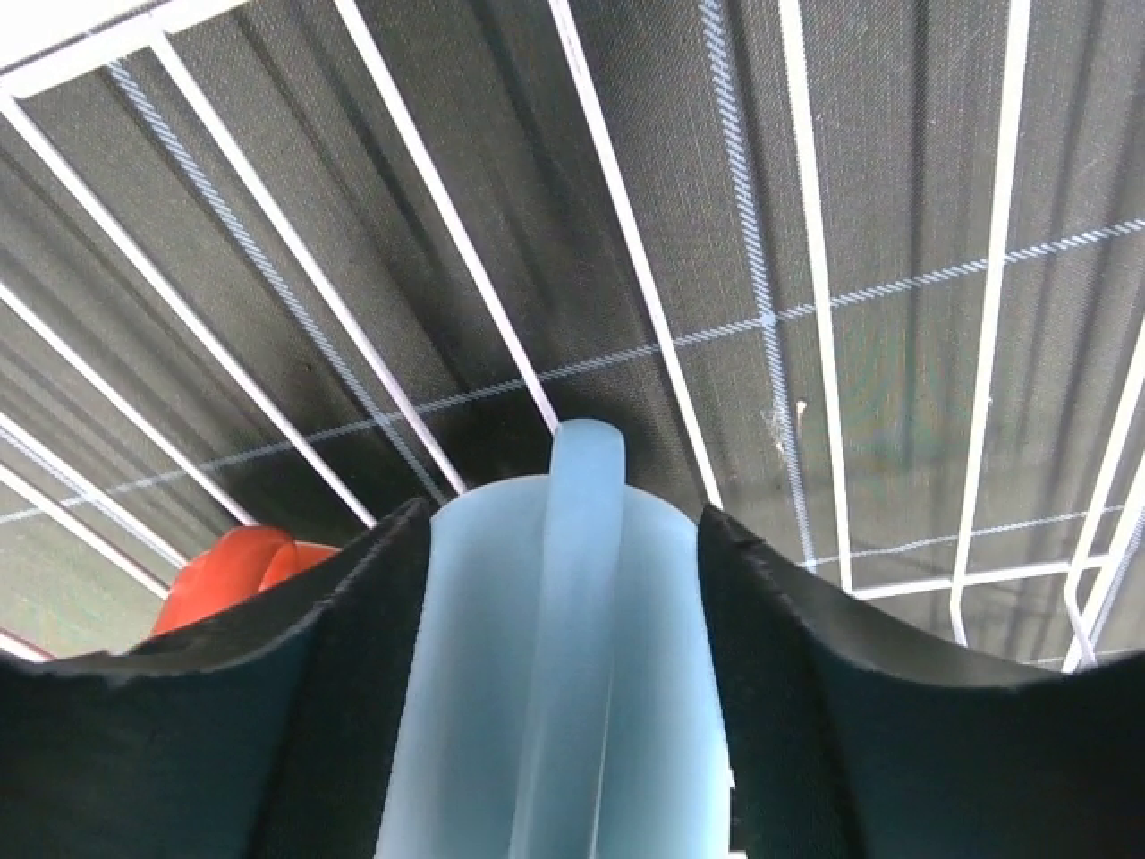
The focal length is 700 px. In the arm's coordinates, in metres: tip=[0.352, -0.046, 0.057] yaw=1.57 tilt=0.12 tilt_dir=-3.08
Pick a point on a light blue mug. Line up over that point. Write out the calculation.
Light blue mug: pixel (562, 729)
Spot straight below the gripper: (562, 513)
Gap right in the image: about 0.001 m
Gap up in the image: about -0.006 m
Image right, in the arm's axes = (cos(yaw), sin(yaw)) = (cos(1.57), sin(1.57)) = (0.001, 1.000)
Image up, in the arm's axes = (-sin(yaw), cos(yaw)) = (-1.000, 0.001)
Move = gap right * image right + gap up * image up = 0.001 * (0.001, 1.000) + (-0.006) * (-1.000, 0.001) = (0.006, 0.001) m
Goal = tip + move = (0.352, -0.046) + (0.006, 0.001) = (0.358, -0.045) m
Length of the move = sqrt(0.006^2 + 0.001^2) = 0.006 m
Already lined up (within 0.02 m)? 0.006 < 0.02, so yes
